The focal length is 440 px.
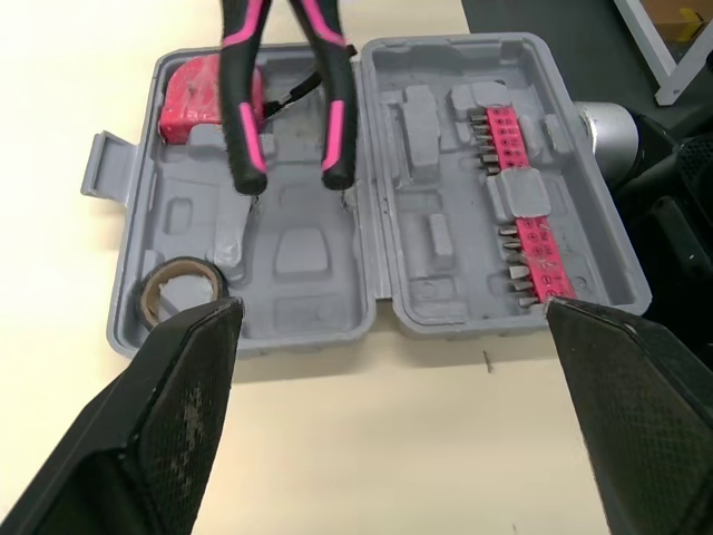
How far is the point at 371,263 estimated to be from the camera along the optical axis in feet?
0.708

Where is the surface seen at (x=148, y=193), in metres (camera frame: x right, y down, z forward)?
(-0.112, -0.042, 0.234)

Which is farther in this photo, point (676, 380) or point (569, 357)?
point (569, 357)

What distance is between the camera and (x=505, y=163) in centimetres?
24.0

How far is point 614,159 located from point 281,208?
0.844ft

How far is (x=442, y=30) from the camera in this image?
315 millimetres

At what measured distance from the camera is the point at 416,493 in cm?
18.3

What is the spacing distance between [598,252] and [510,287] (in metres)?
0.050

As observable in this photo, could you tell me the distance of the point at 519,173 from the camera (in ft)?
0.767

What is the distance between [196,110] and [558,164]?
210mm

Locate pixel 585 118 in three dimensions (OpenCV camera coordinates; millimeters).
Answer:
(177, -118, 335)

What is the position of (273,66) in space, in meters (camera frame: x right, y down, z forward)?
(-0.054, -0.131, 0.279)

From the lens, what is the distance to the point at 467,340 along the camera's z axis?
21.1 centimetres

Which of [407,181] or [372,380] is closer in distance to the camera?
[372,380]

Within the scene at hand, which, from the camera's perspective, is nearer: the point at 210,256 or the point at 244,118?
the point at 244,118

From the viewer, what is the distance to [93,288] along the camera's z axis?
0.737ft

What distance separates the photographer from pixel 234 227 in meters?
0.228

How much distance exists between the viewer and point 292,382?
0.202m

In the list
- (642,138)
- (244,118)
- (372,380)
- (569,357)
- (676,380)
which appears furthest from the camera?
(642,138)

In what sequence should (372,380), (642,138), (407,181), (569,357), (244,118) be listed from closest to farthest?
1. (569,357)
2. (244,118)
3. (372,380)
4. (407,181)
5. (642,138)

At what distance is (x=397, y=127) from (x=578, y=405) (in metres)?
0.203

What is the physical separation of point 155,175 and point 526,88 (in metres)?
0.231
